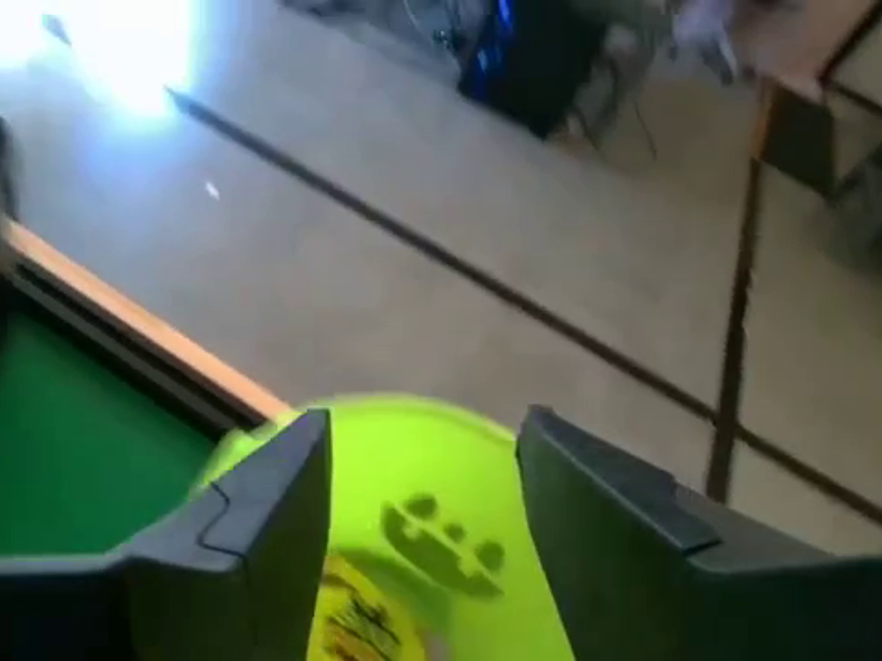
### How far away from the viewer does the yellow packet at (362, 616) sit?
26 cm

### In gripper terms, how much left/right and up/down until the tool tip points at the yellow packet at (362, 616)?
left 2 cm, then down 16 cm

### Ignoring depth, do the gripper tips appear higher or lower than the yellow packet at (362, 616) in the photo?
higher

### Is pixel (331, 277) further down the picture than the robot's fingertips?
no

